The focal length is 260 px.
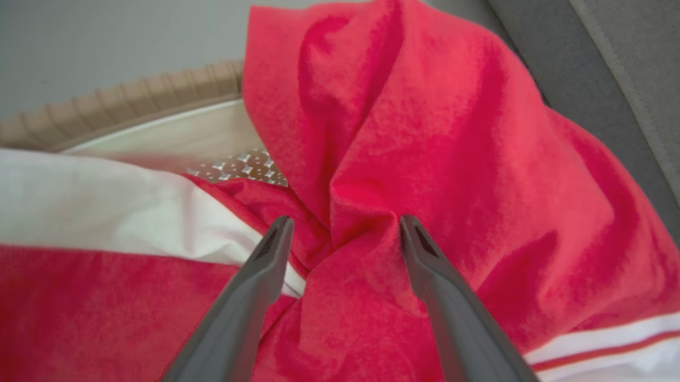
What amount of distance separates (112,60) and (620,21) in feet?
1.472

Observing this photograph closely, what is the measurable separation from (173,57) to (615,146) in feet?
1.478

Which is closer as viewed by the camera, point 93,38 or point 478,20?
point 93,38

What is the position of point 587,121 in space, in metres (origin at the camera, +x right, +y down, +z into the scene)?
(0.276, -0.090, 0.278)

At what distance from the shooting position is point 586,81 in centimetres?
25.8

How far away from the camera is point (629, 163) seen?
25.5cm

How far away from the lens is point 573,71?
0.264 metres

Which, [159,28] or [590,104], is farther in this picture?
[590,104]

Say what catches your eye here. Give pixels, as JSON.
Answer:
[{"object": "clothing", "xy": [451, 133]}]

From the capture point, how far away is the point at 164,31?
234 mm

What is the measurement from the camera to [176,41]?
23.6 cm

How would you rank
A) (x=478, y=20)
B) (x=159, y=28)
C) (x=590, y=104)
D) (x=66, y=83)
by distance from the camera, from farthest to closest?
1. (x=478, y=20)
2. (x=590, y=104)
3. (x=159, y=28)
4. (x=66, y=83)

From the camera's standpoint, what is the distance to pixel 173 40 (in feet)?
0.773

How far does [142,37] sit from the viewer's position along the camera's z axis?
227 millimetres

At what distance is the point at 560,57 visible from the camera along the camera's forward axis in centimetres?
26.9

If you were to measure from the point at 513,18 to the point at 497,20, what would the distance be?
0.029 metres

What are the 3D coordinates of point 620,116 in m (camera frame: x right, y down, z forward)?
(0.279, -0.086, 0.244)

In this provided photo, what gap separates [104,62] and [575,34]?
1.448 feet
